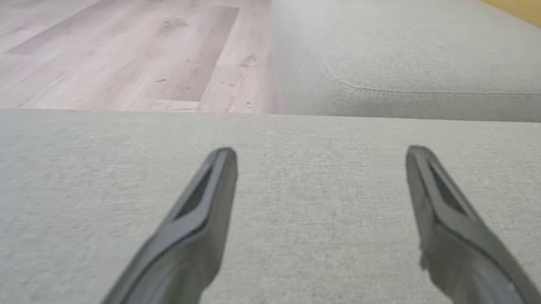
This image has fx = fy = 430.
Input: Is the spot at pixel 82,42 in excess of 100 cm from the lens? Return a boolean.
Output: true
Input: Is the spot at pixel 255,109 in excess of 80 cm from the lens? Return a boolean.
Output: true
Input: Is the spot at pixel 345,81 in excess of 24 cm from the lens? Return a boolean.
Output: true
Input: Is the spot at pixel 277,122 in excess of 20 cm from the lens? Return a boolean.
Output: true
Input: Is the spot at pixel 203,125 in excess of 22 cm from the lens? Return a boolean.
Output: true
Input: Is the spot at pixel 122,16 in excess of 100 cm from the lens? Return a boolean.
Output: true
